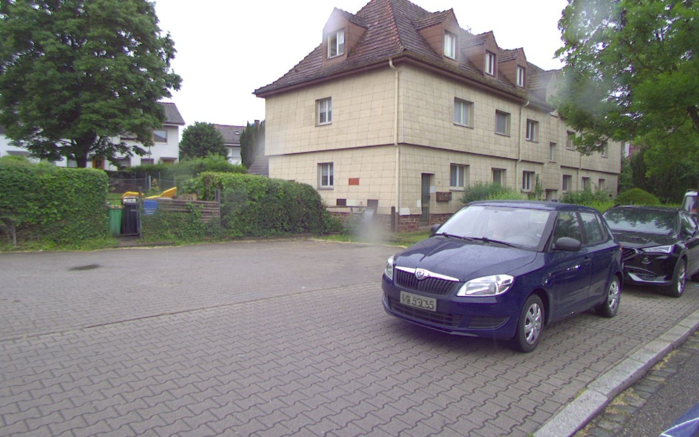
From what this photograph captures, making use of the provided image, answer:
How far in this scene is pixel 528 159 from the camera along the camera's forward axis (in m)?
24.8

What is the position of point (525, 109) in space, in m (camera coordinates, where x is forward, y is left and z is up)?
(24.05, -8.94, 5.36)

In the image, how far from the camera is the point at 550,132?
2664cm

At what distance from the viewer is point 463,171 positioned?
68.2ft

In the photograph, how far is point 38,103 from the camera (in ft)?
74.5

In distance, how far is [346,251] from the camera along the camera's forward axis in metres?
12.5

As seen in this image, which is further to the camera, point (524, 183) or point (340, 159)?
point (524, 183)

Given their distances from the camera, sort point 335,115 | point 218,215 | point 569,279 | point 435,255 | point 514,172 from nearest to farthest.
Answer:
point 435,255 < point 569,279 < point 218,215 < point 335,115 < point 514,172

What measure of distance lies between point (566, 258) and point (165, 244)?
33.7 ft

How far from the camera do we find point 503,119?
74.6 feet

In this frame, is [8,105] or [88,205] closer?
[88,205]

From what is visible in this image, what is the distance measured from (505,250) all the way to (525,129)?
21.1 meters

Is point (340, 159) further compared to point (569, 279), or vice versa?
point (340, 159)

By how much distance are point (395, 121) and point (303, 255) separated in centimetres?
754

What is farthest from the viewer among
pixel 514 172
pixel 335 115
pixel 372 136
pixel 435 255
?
pixel 514 172

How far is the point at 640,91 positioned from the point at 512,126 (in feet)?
37.3

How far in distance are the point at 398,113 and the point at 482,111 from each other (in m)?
5.88

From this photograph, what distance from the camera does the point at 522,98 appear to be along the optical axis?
23317 mm

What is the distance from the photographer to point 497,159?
73.0 ft

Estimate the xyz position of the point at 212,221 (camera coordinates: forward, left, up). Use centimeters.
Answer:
(1399, 430, -8)

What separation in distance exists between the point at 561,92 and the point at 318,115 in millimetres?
9545

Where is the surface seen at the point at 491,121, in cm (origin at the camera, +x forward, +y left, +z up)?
(2134, -642, 426)

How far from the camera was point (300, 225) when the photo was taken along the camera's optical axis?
16.8m
